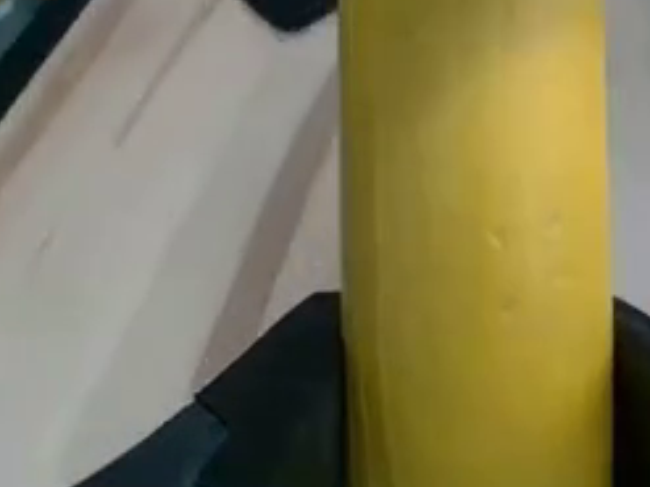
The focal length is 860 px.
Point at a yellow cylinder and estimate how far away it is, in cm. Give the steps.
Pixel: (469, 6)
Edges: (347, 250), (607, 244)
Span in pixels = √((607 − 347)² + (250 − 244)²) = 260 px
Physical span ≈ 2.7 cm
Depth = focal length × physical span / span in pixels = 860 × 2.7 / 260 = 8.9 cm
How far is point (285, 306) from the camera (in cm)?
27.9
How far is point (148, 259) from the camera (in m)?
0.30
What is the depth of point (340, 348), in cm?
9.1
